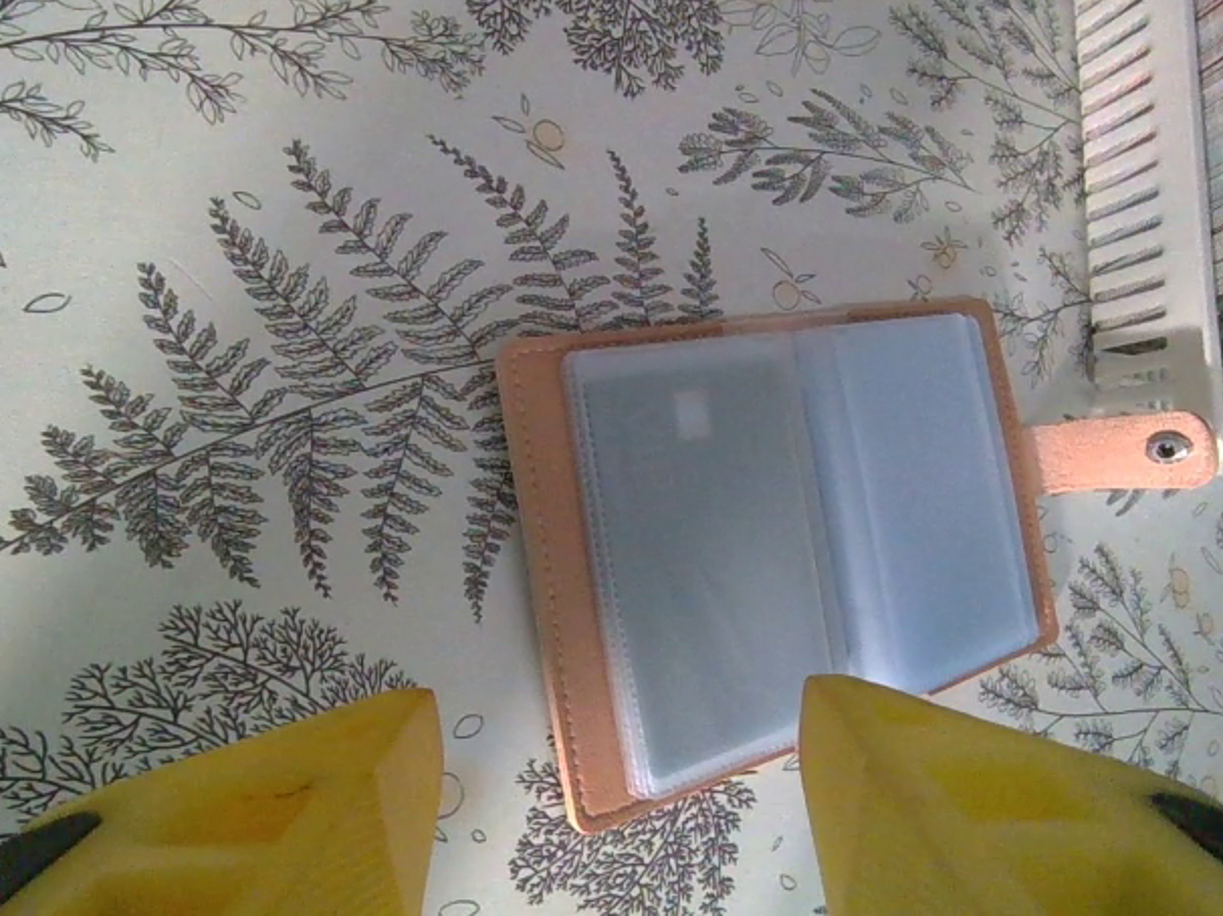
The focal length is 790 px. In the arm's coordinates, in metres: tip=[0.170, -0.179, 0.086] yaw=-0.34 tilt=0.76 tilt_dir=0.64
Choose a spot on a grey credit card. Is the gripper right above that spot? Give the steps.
Grey credit card: pixel (705, 517)
Spot straight below the gripper: (450, 657)
Offset right in the picture ≈ 0.056 m
Offset up in the picture ≈ 0.027 m
Picture right, in the arm's axes = (cos(yaw), sin(yaw)) = (cos(-0.34), sin(-0.34)) = (0.943, -0.333)
Picture up, in the arm's axes = (-sin(yaw), cos(yaw)) = (0.333, 0.943)
Move = offset right · picture right + offset up · picture up = 0.056 · (0.943, -0.333) + 0.027 · (0.333, 0.943) = (0.062, 0.007) m
New position = tip + move = (0.170, -0.179) + (0.062, 0.007) = (0.232, -0.172) m
Length of the move = √(0.062² + 0.007²) = 0.062 m
Lined up (within 0.02 m)? 0.062 ≥ 0.02, so no
